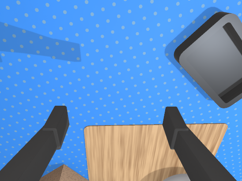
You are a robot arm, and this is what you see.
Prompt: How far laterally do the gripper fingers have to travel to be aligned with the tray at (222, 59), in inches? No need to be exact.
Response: The lateral shift required before the jaws line up with the tray at (222, 59) is 5 inches to the right.

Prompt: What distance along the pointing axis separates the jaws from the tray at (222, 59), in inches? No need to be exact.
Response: Along the tool axis, the tray at (222, 59) sits beyond the tool tip by 4 inches.

